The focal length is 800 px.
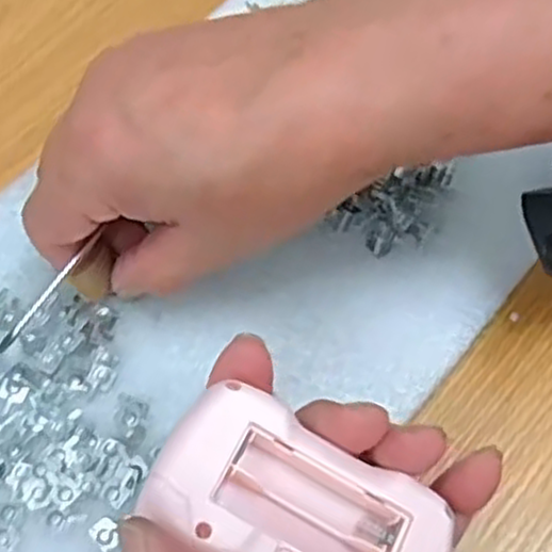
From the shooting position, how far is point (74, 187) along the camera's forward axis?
0.248 metres

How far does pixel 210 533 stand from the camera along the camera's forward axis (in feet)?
0.674

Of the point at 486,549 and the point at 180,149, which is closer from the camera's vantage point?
the point at 180,149

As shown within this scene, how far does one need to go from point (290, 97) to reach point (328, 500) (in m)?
0.115

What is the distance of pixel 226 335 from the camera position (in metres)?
0.302

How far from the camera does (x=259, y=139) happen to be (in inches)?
8.99

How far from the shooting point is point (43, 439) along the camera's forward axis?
280 mm

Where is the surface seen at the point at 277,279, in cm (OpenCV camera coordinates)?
(0.0, 0.2, 31.2)

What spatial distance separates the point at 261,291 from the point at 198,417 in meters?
0.097

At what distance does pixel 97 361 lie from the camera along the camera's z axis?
296mm

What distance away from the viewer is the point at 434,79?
22.4 centimetres

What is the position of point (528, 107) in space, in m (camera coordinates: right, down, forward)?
(0.069, -0.046, 0.228)

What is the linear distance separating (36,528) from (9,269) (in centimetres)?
10.6

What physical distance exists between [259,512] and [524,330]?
0.464 ft

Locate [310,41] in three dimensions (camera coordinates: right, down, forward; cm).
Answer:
(0.9, -6.5, 23.1)

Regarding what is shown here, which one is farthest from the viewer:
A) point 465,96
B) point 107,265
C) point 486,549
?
point 107,265

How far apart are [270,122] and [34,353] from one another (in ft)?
0.440

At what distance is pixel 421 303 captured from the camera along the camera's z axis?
0.309 metres

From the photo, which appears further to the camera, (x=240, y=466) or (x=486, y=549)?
(x=486, y=549)

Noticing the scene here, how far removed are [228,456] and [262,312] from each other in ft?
0.316

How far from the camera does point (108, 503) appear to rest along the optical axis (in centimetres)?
26.9

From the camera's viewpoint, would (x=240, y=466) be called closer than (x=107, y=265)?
Yes

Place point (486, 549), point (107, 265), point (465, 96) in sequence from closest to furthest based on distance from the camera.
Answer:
point (465, 96) → point (486, 549) → point (107, 265)
